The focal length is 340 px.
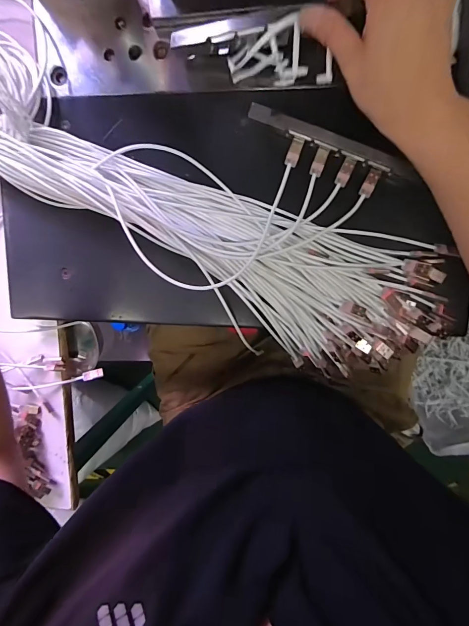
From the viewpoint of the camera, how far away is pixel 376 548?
0.795 ft

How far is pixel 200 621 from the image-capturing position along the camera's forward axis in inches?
8.51

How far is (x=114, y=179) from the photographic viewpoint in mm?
360

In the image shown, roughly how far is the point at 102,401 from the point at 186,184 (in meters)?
0.978

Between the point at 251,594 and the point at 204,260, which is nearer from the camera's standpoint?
the point at 251,594

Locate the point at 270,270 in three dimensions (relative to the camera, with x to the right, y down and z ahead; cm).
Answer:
(3.9, -4.6, 36.6)

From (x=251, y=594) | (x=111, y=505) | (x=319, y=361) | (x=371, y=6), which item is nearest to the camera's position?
(x=251, y=594)

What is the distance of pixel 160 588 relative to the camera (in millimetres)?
237

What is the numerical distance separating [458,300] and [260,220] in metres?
0.228

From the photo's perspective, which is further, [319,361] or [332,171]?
[319,361]

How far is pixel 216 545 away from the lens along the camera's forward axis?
0.876 ft

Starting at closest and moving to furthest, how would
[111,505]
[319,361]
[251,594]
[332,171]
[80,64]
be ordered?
[251,594], [111,505], [332,171], [319,361], [80,64]

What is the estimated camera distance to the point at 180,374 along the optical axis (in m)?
0.556

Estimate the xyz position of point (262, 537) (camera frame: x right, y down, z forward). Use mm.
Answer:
(22, 179, 270)

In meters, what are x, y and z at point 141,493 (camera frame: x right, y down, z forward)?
(-0.089, 0.173, 0.324)

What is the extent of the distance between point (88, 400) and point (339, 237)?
1.026 meters

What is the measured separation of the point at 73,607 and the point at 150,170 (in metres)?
0.385

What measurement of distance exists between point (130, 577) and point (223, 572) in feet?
0.222

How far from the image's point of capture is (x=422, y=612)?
0.199m

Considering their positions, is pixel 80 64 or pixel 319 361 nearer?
pixel 319 361

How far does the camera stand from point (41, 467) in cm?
48.8

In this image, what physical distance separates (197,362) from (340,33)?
17.31 inches

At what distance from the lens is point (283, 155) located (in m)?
0.357
